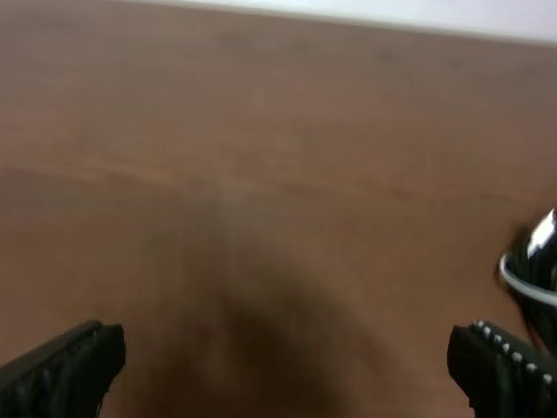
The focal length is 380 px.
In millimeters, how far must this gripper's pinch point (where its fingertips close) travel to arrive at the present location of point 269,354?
127

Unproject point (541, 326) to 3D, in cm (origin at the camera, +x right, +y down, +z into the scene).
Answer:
(16.9, 7.6, 23.4)

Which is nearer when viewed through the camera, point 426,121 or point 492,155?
point 492,155

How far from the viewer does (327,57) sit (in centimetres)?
45.4

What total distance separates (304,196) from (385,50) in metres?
0.295

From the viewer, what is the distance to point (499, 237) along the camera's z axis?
0.944 feet

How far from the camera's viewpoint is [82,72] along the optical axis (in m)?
0.380

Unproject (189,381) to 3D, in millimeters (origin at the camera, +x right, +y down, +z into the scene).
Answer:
(-47, 91, 199)

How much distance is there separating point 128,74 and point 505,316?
0.393 meters

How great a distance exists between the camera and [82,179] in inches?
11.22

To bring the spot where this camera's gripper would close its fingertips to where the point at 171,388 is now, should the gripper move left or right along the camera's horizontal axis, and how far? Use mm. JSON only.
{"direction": "left", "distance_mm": 58}

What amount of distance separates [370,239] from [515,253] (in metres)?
0.105

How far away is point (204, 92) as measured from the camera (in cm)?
37.8

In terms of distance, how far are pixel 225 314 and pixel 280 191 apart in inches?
4.32

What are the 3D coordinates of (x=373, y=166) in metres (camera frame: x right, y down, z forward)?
(0.083, -0.037, 0.328)

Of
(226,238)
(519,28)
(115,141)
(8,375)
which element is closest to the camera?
(8,375)

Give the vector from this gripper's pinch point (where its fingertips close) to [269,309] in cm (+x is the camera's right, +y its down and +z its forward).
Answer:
(-0.7, 2.7, 13.5)

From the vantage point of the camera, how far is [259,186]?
0.299 meters

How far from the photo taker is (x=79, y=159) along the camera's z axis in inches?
11.75

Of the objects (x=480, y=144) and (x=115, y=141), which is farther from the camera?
(x=480, y=144)

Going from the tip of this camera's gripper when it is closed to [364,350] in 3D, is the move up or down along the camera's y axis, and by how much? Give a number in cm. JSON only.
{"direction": "down", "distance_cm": 4.9}

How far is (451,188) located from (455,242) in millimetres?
60

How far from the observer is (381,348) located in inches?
8.68

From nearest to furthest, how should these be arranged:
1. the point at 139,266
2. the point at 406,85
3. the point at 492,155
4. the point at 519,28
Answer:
the point at 139,266 < the point at 492,155 < the point at 406,85 < the point at 519,28

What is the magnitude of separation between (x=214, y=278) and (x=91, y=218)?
9.8 cm

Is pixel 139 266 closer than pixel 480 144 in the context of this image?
Yes

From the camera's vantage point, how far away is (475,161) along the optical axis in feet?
1.139
